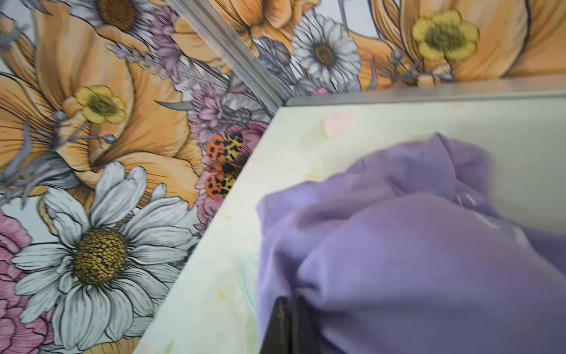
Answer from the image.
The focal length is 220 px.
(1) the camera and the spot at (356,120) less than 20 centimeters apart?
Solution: No
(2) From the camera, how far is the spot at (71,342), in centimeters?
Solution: 41.8 centimeters
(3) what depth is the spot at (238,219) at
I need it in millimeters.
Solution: 405 millimeters
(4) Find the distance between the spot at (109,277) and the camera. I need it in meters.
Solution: 0.434 meters
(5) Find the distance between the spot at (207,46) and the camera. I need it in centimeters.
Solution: 45.2 centimeters
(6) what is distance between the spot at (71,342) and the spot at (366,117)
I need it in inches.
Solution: 25.1 inches
